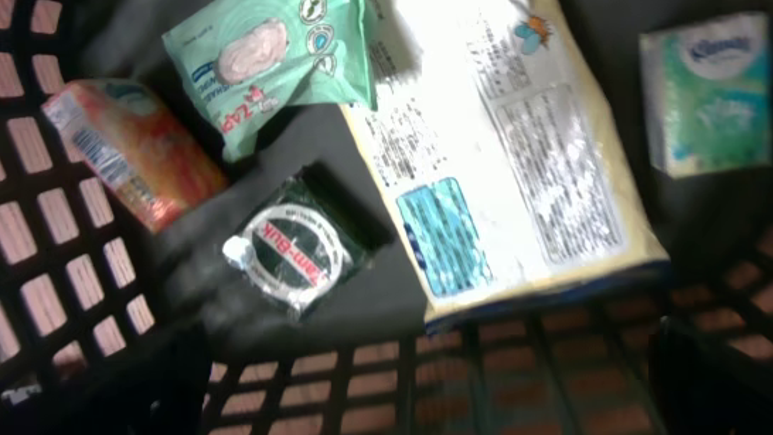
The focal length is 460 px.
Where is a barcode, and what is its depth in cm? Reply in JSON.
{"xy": [108, 162], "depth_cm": 20.6}
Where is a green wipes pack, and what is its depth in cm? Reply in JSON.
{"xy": [266, 51], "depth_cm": 20.0}
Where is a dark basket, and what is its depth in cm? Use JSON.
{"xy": [537, 373], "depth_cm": 21.9}
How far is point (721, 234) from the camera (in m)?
0.26
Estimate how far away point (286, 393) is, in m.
0.24
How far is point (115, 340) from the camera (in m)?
0.23
